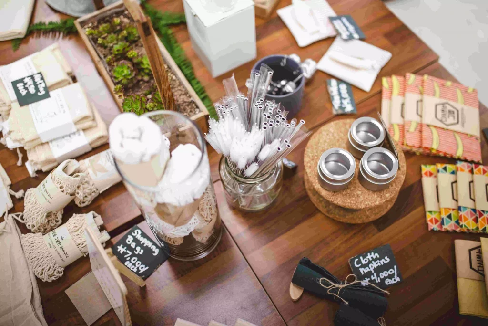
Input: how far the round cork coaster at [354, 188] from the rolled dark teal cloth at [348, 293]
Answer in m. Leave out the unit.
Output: 0.182
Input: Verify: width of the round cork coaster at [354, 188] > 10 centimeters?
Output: yes
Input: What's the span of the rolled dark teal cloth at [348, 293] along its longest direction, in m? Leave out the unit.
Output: 0.166
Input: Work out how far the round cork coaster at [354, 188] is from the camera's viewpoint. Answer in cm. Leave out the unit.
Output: 87.2
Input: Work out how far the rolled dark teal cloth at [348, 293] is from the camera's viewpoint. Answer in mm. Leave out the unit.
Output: 819
